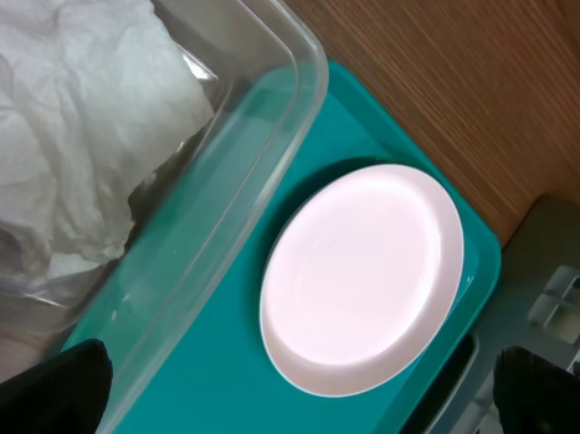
If you measured straight from the spot at pixel 267,32 to the spot at pixel 88,106 with a ruler, what would you get? A rough figure will do. Spell it out. Answer: eleven centimetres
Distance of the spot at pixel 88,106 from the lens? A rough figure will do. Spell it out. Answer: nineteen centimetres
Say the depth of the spot at pixel 107,336. A rough figure will do. Spell it out. Answer: twenty-four centimetres
If you measured straight from the spot at pixel 293,14 to the spot at pixel 77,350 with a ruler, what would you get? A rough figure will do. Spell it out. Answer: twenty-three centimetres
Please report the distance between the lens and the spot at pixel 77,350. A rough figure will do. Spell it out. Answer: nine centimetres
